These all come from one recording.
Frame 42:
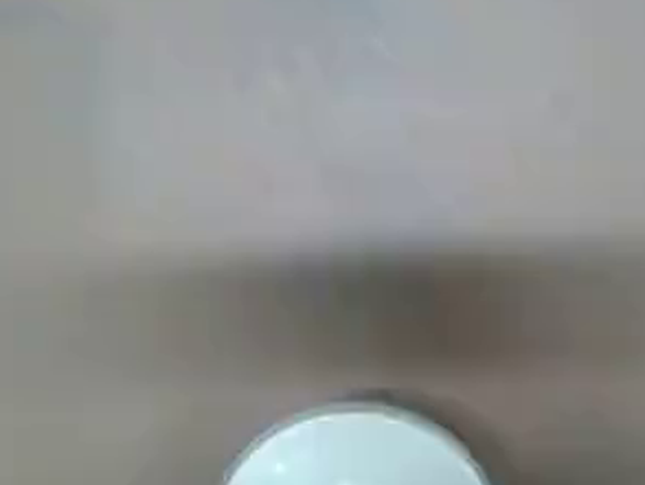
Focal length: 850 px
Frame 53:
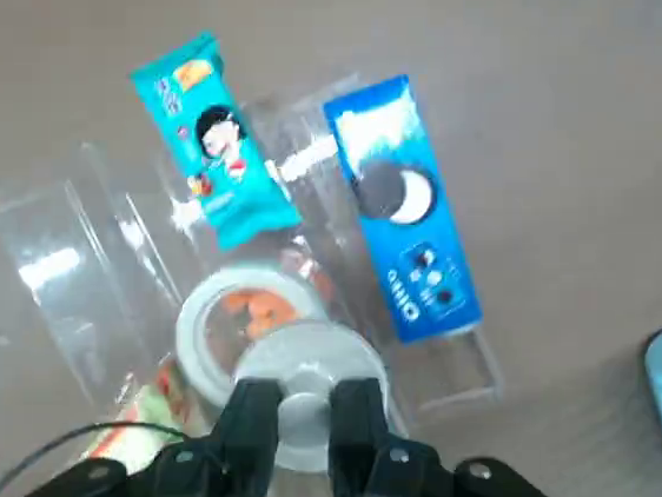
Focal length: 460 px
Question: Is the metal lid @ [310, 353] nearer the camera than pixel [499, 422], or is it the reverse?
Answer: the metal lid @ [310, 353]

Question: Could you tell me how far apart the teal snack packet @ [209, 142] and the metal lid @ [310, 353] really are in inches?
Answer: 6.5 inches

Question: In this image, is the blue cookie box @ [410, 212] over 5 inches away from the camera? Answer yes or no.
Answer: yes

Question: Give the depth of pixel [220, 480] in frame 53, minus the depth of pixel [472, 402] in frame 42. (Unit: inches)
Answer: -3.5 inches

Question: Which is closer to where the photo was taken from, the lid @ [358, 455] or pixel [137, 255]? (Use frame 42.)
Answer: the lid @ [358, 455]

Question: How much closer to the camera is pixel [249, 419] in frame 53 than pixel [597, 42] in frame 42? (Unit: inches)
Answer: 2.5 inches

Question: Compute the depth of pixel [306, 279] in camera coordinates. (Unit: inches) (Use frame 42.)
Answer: 7.8 inches

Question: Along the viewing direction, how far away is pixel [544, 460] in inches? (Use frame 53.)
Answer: 15.9 inches

